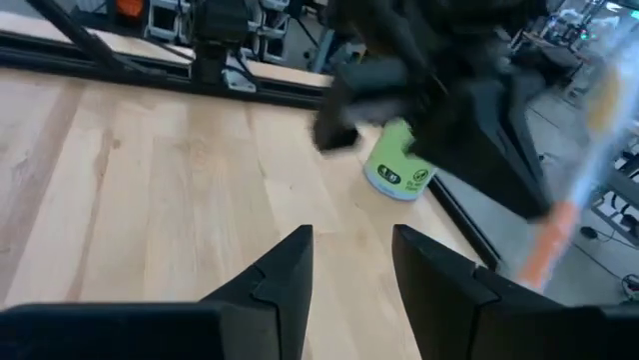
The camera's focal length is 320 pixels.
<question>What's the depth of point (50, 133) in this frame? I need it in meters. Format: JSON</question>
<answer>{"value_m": 0.386}</answer>
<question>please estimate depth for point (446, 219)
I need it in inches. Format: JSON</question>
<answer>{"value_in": 20.5}</answer>
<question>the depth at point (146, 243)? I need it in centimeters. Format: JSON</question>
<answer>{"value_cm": 32.2}</answer>
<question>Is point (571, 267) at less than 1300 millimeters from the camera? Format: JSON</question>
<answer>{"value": false}</answer>
